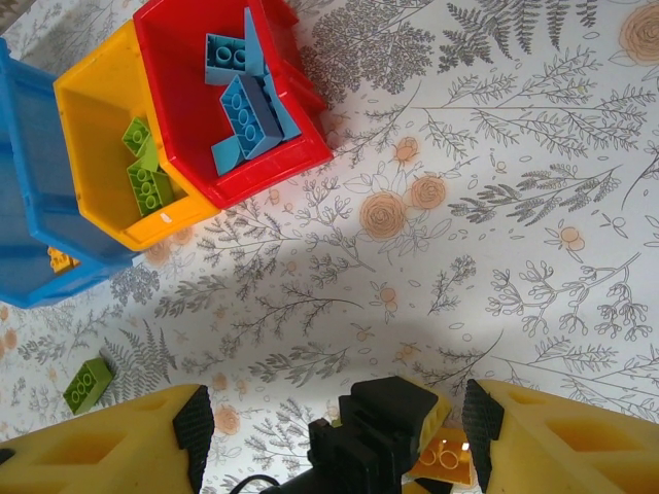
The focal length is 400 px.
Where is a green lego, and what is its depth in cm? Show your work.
Position in the image: (89, 384)
Endpoints: (71, 411), (106, 359)
Size in the image = √((106 − 71)² + (411 − 359)²) = 63 px
Real size ≈ 7.4 cm
Distance = focal length × real size ÷ size in the image = 400 × 7.4 ÷ 63 = 47.0 cm
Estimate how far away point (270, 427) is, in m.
0.38
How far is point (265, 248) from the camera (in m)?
0.38
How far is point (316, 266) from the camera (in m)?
0.36
